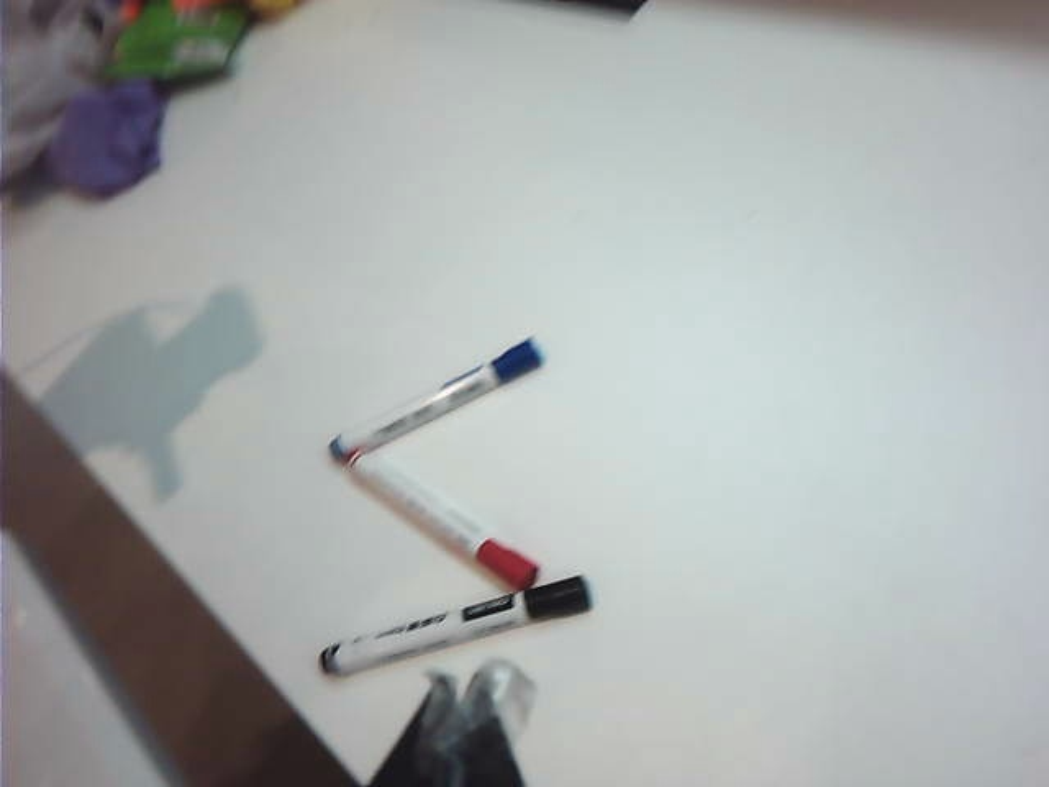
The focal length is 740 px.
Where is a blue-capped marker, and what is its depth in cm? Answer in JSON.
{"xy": [522, 356], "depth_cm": 45.8}
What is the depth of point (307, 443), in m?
0.487
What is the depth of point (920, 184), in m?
0.463
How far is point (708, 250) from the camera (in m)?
0.481
